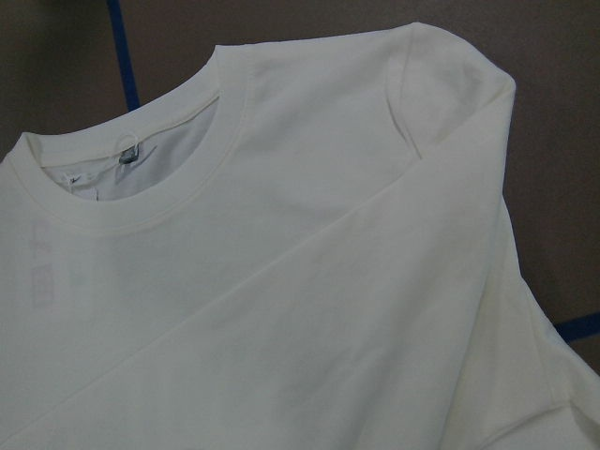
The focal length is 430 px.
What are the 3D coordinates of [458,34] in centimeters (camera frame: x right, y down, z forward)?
(9.8, -11.7, 26.8)

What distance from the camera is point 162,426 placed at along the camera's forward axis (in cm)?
26.7

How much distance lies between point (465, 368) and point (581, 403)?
0.056 metres

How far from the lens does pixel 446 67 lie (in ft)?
0.871

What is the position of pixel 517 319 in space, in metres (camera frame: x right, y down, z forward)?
(0.114, 0.050, 0.227)

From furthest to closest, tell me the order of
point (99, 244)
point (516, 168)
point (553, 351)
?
point (99, 244)
point (516, 168)
point (553, 351)

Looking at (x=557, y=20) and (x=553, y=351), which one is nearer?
(x=553, y=351)

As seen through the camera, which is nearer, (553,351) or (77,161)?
(553,351)

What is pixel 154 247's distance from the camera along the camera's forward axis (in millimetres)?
294

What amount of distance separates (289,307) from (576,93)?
0.205 m

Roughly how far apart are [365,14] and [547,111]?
13.0 cm

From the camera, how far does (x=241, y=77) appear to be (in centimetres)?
30.3

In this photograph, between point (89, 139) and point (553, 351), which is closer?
point (553, 351)

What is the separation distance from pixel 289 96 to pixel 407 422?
0.690ft

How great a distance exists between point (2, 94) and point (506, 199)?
15.52 inches

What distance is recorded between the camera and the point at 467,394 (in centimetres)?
22.5

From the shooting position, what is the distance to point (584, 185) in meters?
0.233

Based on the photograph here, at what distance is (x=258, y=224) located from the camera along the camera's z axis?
0.277 meters

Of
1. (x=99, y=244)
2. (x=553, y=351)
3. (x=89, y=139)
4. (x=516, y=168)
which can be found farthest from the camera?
(x=89, y=139)

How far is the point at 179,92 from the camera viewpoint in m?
0.314

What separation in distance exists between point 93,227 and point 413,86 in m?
0.239

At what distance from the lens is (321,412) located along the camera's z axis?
243mm

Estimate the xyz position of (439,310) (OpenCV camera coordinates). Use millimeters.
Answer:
(76, 48, 239)
